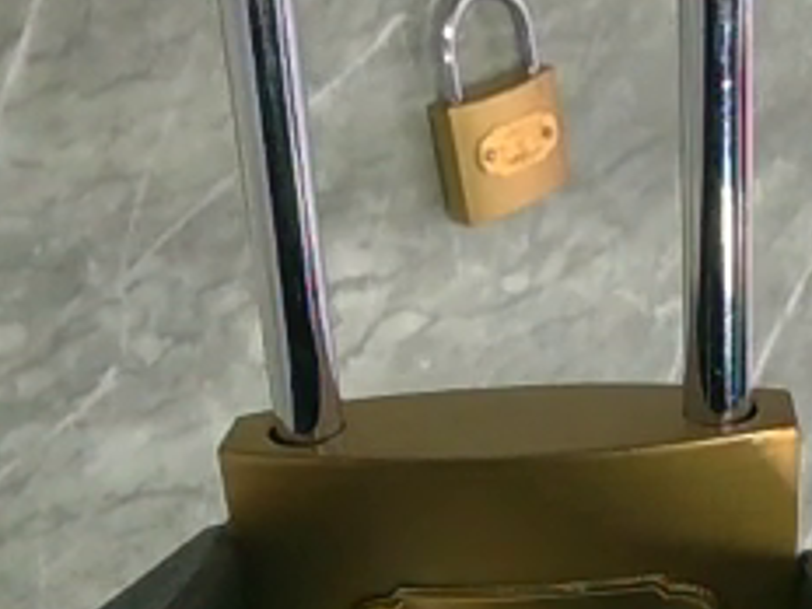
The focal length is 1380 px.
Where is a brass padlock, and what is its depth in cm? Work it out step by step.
Location: (523, 593)
Edges: (254, 225), (747, 218)
Apparent span = √((747 - 254)² + (225 - 218)²) = 493 px
Physical span ≈ 4.6 cm
Depth = focal length · physical span / apparent span = 1380 · 4.6 / 493 = 12.9 cm
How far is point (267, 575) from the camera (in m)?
0.134
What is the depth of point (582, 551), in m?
0.133
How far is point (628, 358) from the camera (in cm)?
42.0
